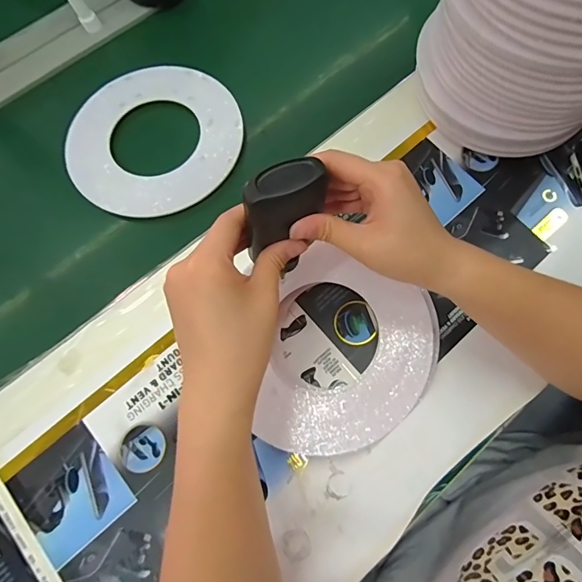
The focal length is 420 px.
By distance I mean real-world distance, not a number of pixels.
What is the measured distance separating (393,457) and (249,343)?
0.653 feet

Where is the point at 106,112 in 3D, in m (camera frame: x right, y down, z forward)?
(-0.205, -0.206, 0.511)

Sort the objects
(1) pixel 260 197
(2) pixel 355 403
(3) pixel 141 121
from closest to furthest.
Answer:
(1) pixel 260 197
(2) pixel 355 403
(3) pixel 141 121

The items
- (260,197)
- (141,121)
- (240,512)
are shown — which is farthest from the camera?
(141,121)

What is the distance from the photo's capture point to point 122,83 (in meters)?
0.521

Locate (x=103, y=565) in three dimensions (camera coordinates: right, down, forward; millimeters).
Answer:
(-151, 228, 389)

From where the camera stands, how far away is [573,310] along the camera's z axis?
30.4cm

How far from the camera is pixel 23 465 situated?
426 mm

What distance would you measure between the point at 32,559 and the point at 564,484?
438 millimetres

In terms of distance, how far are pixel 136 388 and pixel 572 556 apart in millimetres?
374

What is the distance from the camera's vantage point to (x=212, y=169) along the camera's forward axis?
1.565ft

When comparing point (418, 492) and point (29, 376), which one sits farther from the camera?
point (29, 376)

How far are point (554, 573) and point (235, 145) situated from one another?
18.58 inches

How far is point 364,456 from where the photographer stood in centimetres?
37.6

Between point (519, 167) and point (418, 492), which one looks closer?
point (418, 492)

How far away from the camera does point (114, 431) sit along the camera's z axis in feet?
1.368

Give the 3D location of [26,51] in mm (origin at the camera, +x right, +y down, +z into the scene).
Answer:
(-321, -300, 568)

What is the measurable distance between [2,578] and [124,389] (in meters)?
0.170

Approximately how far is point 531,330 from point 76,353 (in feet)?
1.357

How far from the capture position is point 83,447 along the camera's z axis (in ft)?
1.376

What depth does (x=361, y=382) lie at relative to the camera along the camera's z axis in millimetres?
367

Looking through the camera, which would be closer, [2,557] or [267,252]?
[267,252]

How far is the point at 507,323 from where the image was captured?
304 millimetres
